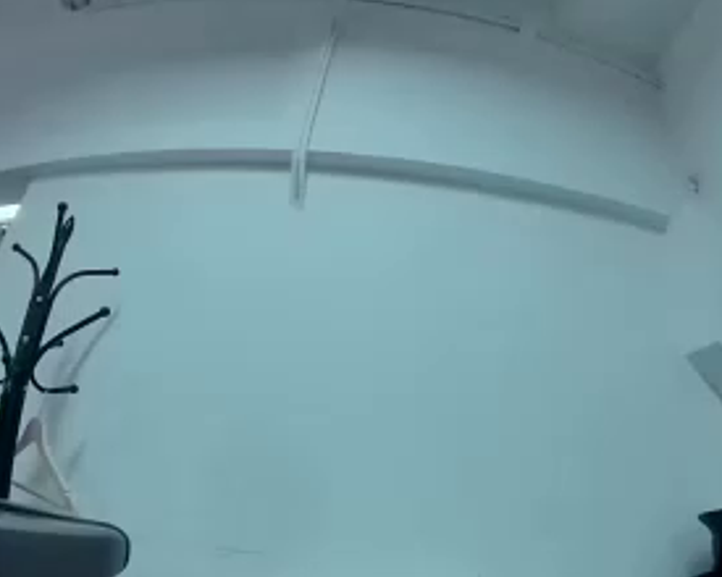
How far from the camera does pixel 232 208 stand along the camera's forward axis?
127.9 cm

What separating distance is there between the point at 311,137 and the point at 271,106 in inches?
9.46

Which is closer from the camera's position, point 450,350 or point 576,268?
point 450,350

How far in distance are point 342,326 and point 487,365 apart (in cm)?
39.7

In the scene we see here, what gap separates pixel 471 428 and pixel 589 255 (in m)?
0.719

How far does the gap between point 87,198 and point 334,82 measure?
96.3 cm

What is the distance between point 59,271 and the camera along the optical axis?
119.7cm

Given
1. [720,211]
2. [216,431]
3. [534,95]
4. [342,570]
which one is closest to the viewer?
[342,570]

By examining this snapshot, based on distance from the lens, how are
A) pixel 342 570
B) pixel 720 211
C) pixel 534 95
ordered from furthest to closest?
pixel 534 95, pixel 720 211, pixel 342 570

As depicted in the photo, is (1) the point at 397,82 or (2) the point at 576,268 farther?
(1) the point at 397,82

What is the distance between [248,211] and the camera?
127.0 cm

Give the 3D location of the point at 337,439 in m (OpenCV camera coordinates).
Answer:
(-0.063, 0.355, 0.901)

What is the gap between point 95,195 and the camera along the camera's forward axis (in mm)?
1354

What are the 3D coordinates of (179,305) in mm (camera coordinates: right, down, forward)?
(-509, 31, 1105)

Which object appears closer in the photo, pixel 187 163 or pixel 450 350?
pixel 450 350

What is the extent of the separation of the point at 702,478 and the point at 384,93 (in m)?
1.657

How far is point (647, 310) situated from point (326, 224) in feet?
3.415

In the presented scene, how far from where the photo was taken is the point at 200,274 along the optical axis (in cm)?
115.5

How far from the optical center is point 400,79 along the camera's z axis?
1.505 meters

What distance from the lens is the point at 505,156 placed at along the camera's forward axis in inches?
51.24

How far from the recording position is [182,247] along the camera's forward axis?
3.961ft

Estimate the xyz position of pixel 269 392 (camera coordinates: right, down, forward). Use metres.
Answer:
(-0.234, 0.250, 0.967)

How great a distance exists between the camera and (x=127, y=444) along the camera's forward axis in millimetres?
904
